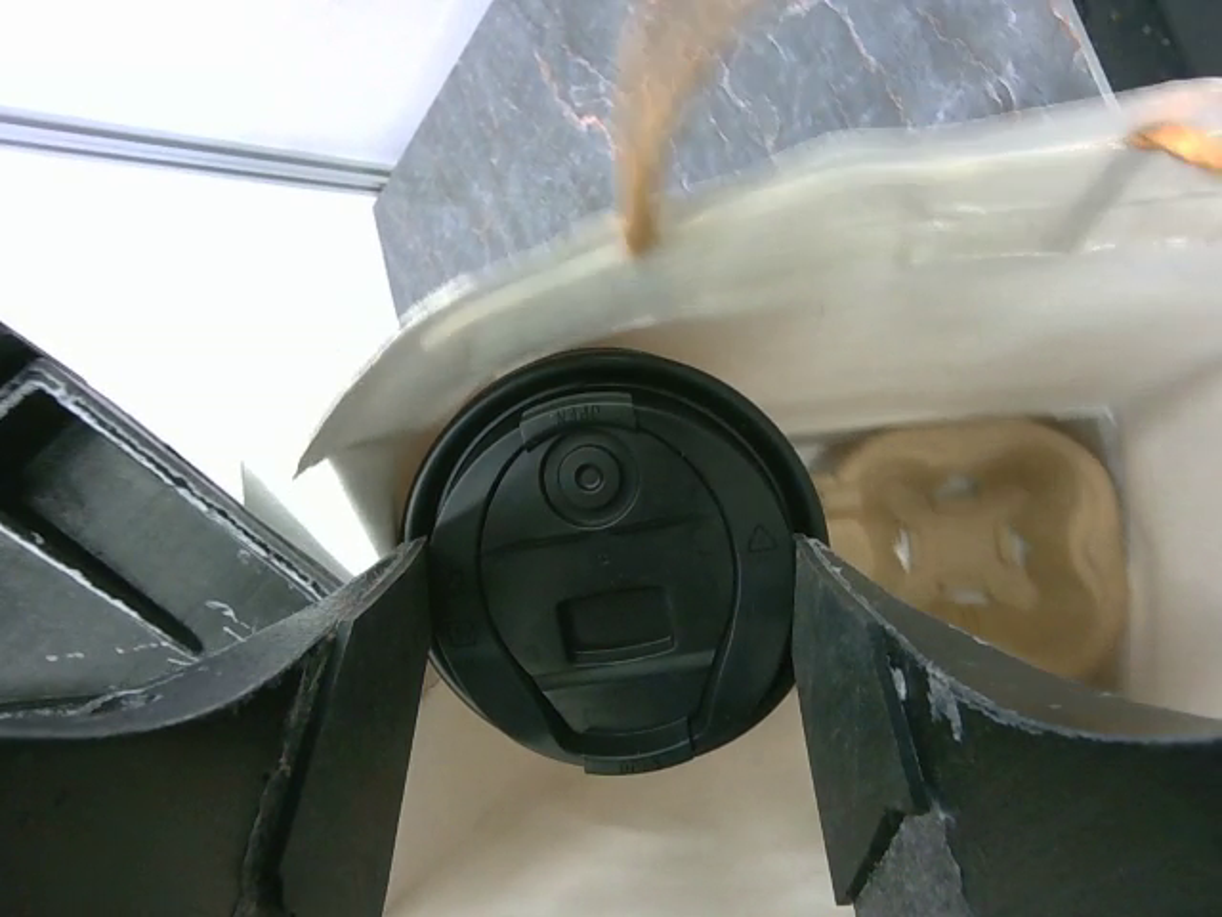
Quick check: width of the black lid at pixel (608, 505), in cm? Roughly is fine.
Approx. 8 cm.
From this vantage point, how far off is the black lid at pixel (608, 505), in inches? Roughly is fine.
Approx. 6 in.
